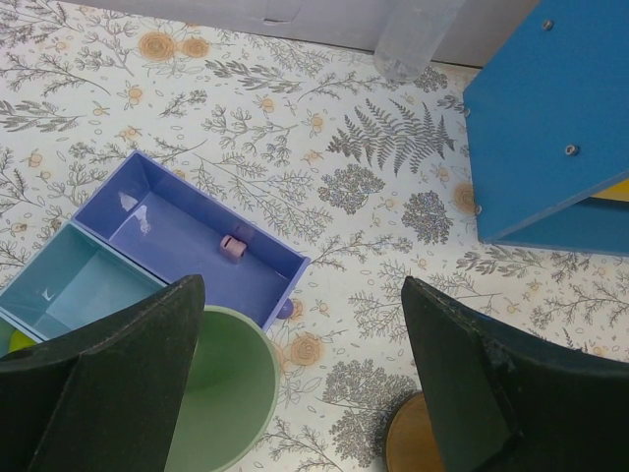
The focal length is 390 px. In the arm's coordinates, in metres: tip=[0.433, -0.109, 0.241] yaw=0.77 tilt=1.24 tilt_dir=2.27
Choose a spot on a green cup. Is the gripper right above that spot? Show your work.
Green cup: at (230, 397)
Spot straight below the gripper: (255, 341)
Offset right in the image ≈ -0.022 m
Offset up in the image ≈ -0.044 m
Image right, in the arm's axes = (cos(yaw), sin(yaw)) = (cos(0.77), sin(0.77)) = (0.718, 0.696)
Image up, in the arm's axes = (-sin(yaw), cos(yaw)) = (-0.696, 0.718)
Move = offset right × image right + offset up × image up = -0.022 × (0.718, 0.696) + (-0.044) × (-0.696, 0.718) = (0.015, -0.047) m
Target = tip + move = (0.433, -0.109) + (0.015, -0.047) = (0.448, -0.156) m
Distance to move = √(0.015² + (-0.047)²) = 0.049 m
Lined up (within 0.02 m)? 0.049 ≥ 0.02, so no
